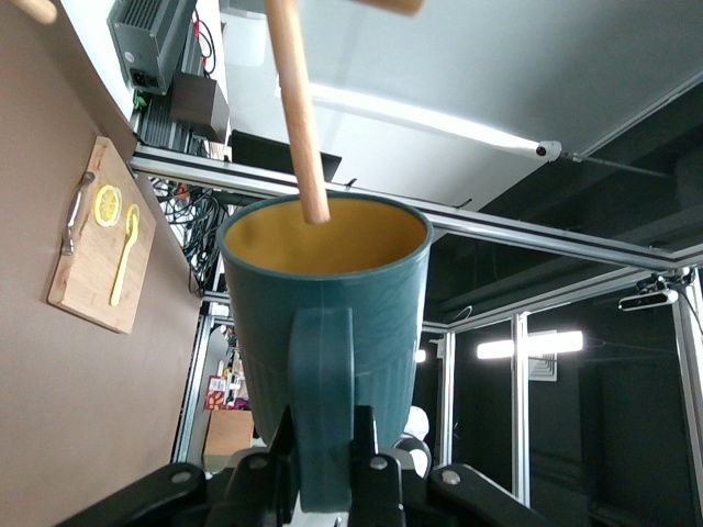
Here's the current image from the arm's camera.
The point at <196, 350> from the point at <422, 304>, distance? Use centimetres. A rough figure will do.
234 cm

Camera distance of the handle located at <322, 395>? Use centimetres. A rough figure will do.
12 cm

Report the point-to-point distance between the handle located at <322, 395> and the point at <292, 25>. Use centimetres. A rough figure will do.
11 cm

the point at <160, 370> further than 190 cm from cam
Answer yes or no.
no

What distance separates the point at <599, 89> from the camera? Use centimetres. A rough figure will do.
294 cm

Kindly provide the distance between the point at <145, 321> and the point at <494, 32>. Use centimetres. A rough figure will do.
263 cm

